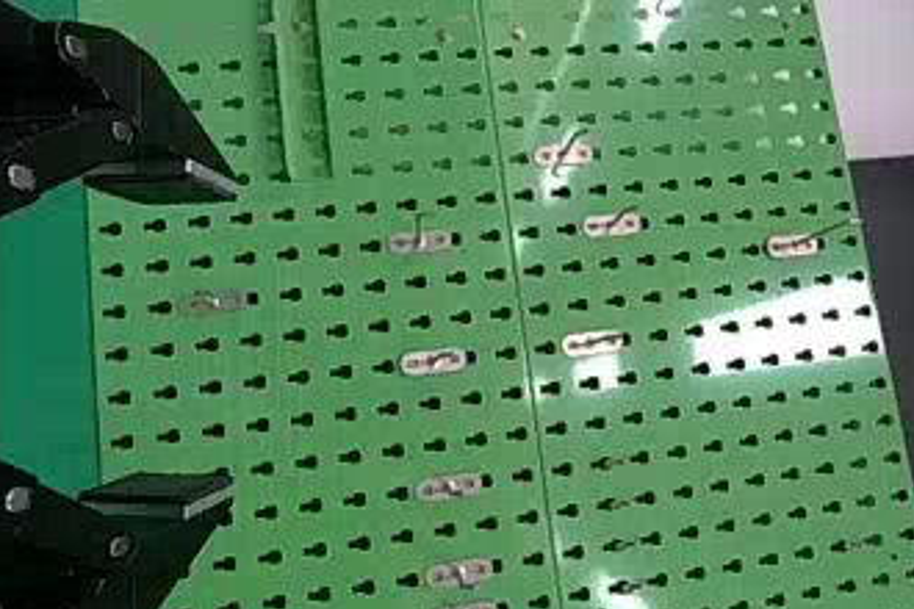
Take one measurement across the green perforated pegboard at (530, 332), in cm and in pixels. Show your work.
Real size: about 97.5 cm
Endpoints: (98, 332), (879, 332)
Size in pixels = 879 - 98 = 781 px
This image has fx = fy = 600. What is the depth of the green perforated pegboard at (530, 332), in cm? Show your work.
Distance from the camera = focal length * real size / size in pixels = 600 * 97.5 / 781 = 74.9 cm
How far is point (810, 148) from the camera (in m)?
0.820
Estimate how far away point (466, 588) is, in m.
0.683
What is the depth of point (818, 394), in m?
0.778
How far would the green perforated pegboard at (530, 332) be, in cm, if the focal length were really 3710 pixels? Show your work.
Distance from the camera = focal length * real size / size in pixels = 3710 * 97.5 / 781 = 463.2 cm
